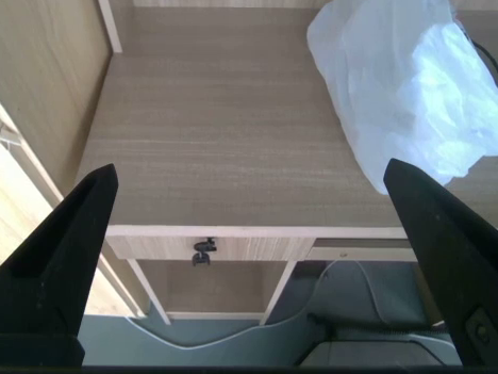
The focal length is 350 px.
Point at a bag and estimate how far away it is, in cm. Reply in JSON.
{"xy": [426, 114], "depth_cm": 34.0}
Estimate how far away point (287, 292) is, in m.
1.081
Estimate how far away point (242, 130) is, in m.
0.497
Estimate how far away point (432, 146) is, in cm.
34.8
